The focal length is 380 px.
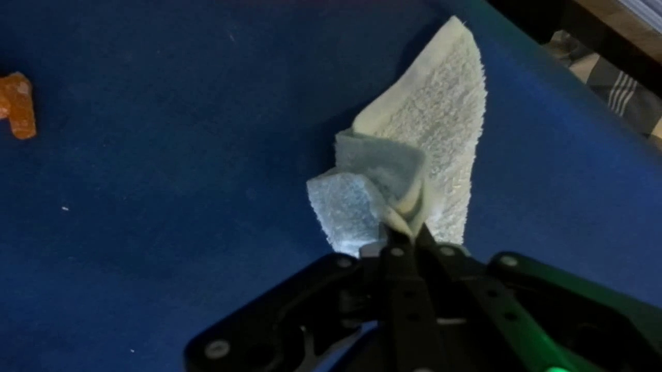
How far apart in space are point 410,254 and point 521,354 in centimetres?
5.6

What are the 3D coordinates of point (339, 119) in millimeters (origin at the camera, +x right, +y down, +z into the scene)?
(3, -40, 223)

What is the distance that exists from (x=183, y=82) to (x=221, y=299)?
12.4 cm

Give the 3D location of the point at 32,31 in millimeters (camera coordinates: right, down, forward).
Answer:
(-146, -76, 184)

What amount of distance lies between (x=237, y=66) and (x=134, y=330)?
158mm

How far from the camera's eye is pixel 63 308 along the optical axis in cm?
20.4

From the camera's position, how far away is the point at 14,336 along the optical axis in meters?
0.200

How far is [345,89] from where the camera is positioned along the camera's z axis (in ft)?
0.725

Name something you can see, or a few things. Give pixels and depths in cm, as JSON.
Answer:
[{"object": "ironing board", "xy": [154, 206], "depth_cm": 20.7}, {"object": "part-lifted cloth", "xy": [439, 128], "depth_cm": 22.3}]

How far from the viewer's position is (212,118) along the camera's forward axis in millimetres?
208

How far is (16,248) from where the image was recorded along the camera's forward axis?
195 mm

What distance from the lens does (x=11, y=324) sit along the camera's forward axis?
0.199 m

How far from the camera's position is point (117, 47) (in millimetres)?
193

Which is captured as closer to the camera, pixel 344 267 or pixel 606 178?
pixel 344 267

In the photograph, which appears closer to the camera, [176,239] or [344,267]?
[344,267]

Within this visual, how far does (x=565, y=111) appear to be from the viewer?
0.253m

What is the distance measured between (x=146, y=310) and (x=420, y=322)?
182 mm

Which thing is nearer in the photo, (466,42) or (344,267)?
(344,267)
